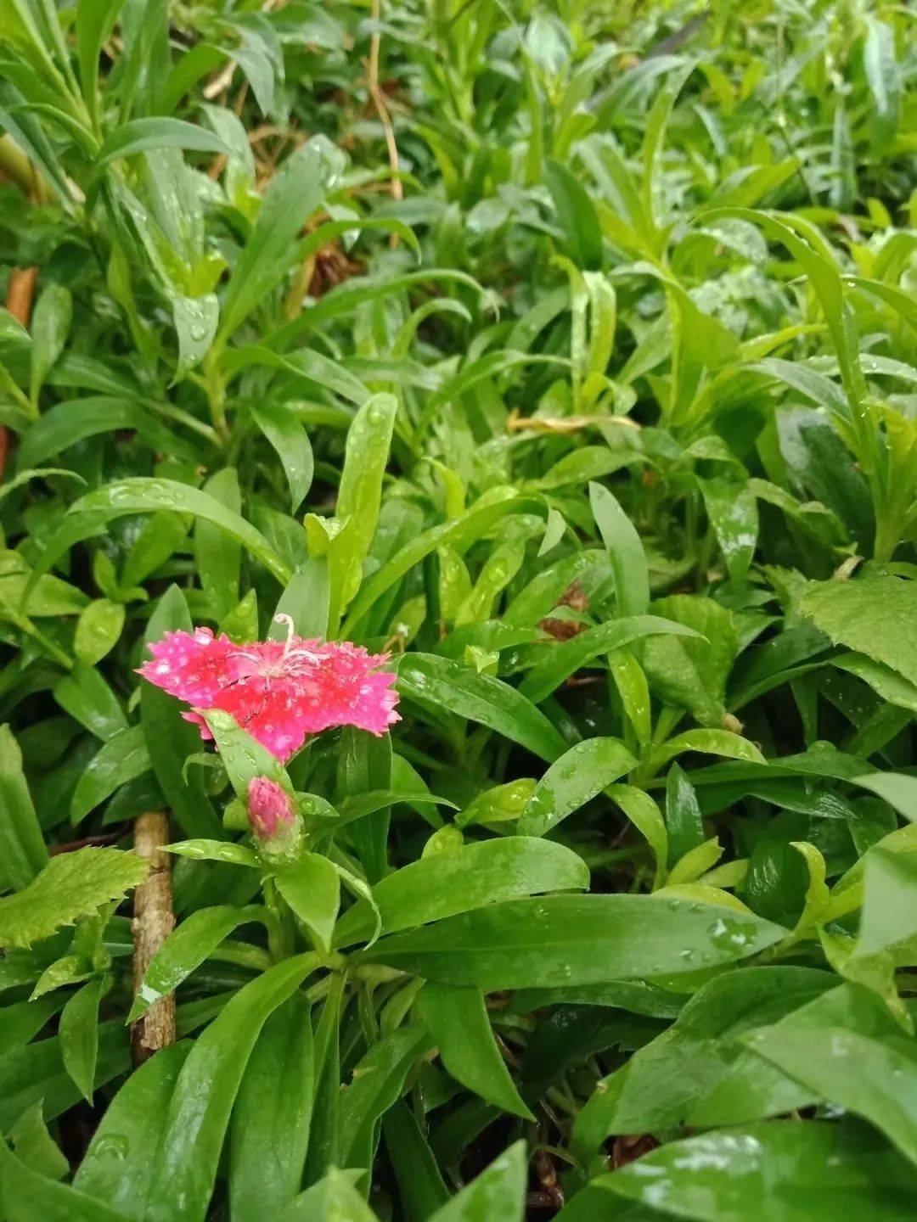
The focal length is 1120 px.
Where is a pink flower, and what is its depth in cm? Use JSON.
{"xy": [275, 685], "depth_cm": 16.7}
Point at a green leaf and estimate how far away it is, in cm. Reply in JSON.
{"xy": [574, 940], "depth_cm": 15.4}
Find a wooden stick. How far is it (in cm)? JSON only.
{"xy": [150, 933], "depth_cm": 17.9}
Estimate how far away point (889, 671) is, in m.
0.18
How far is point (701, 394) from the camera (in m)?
0.24
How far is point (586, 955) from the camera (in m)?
0.15
